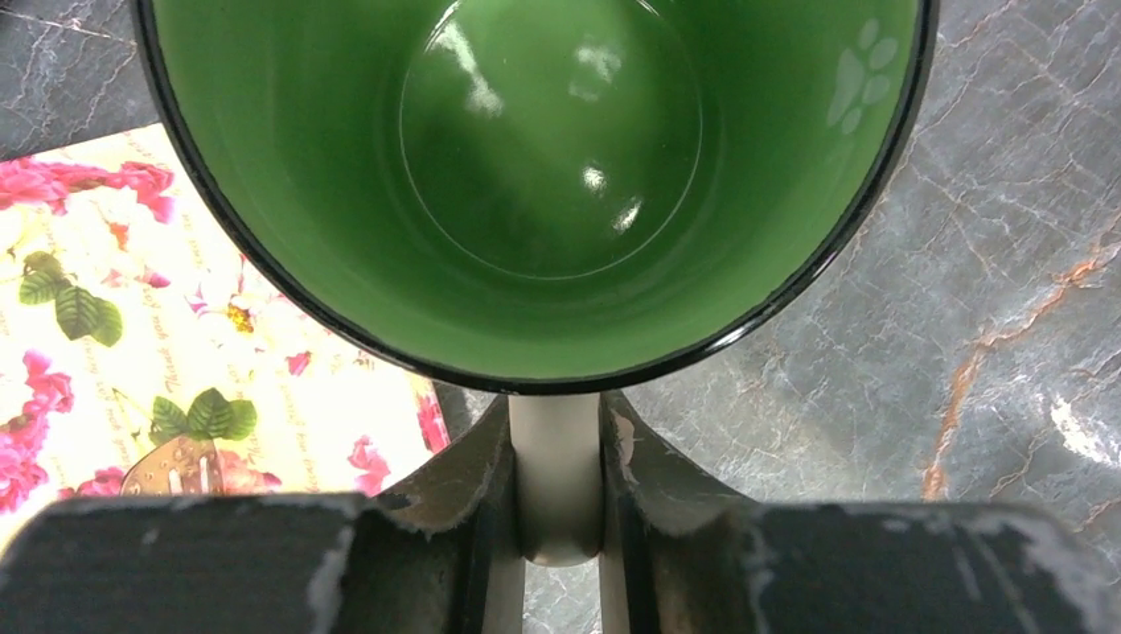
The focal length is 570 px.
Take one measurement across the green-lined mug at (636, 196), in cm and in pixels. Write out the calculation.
Actual size ≈ 9.0 cm
Edge pixels: (204, 196), (875, 196)
Apparent size = 875 - 204 = 671 px
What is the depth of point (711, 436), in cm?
19.6
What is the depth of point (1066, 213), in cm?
18.4
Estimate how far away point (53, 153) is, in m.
0.16
